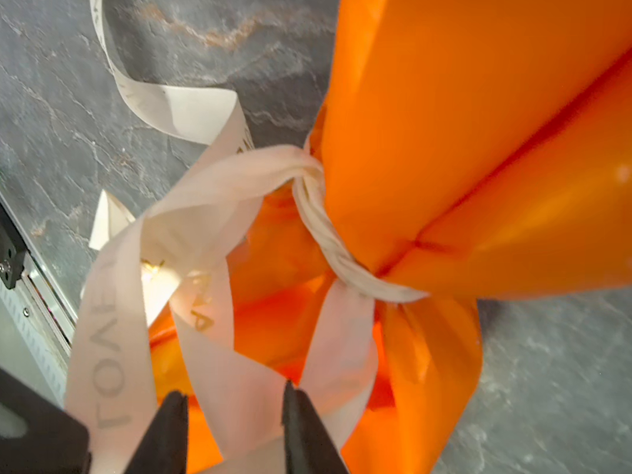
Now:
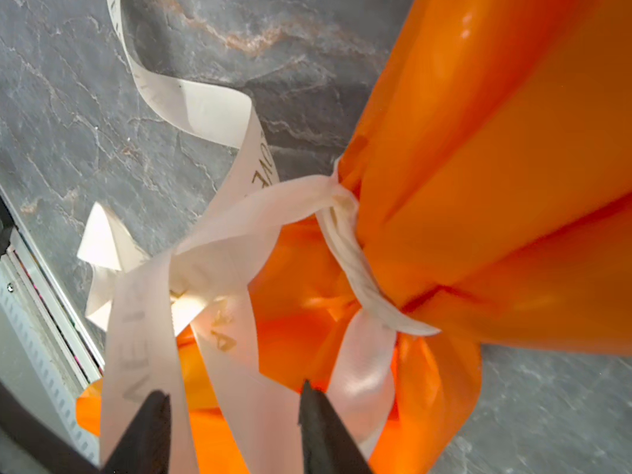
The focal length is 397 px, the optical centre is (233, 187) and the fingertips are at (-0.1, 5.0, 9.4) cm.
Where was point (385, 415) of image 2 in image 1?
[368, 392]
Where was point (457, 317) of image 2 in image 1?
[428, 273]
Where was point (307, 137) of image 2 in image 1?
[288, 124]
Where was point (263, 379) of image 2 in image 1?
[236, 356]
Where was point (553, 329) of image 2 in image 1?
[521, 270]
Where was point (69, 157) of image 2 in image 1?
[70, 175]
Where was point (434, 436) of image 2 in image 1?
[435, 420]
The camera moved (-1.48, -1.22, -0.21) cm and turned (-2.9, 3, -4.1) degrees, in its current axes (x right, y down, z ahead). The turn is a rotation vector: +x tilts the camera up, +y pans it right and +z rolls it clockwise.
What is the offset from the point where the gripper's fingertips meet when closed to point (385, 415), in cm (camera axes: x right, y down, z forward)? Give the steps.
In image 1: (368, 392)
Lens distortion: small
Corrected for the turn = (368, 392) rotated by (2.9, -3, 4.1) degrees = (329, 372)
Shift in x = 329 - 385 = -56 px
Pixels from centre = 329 - 233 = 96 px
Depth = (focal length * move right - pixels from centre * move ahead) / shift = (397 * (-1.48) - 96 * (-0.21)) / (-56) = (-587.56 - (-20.16)) / (-56) = -567.4 / (-56) = 10.1 cm
Right of the camera: about 3.9 cm
Down from the camera: about 5.5 cm
Offset = (right, down, depth) - fingertips = (3.9, 5.5, 10.1) - (-0.1, 5.0, 9.4) = (4.0, 0.5, 0.7) cm
Between the fingers? maybe
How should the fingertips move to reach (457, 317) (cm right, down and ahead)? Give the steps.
In image 1: (428, 273)
Lens distortion: small
Corrected for the turn = (428, 273) rotated by (2.9, -3, 4.1) degrees = (395, 263)
Shift in x = 395 - 457 = -62 px
Pixels from centre = 395 - 233 = 162 px
Depth = (focal length * move right - pixels from centre * move ahead) / shift = (397 * (-1.48) - 162 * (-0.21)) / (-62) = (-587.56 - (-34.02)) / (-62) = -553.54 / (-62) = 8.9 cm
Right of the camera = (x - centre x) * depth / focal length = (457 - 233) * 8.9 / 397 = 5.0 cm
Down from the camera = (y - centre y) * depth / focal length = (317 - 187) * 8.9 / 397 = 2.9 cm
Offset = (right, down, depth) - fingertips = (5.0, 2.9, 8.9) - (-0.1, 5.0, 9.4) = (5.1, -2.1, -0.5) cm
Between the fingers? no
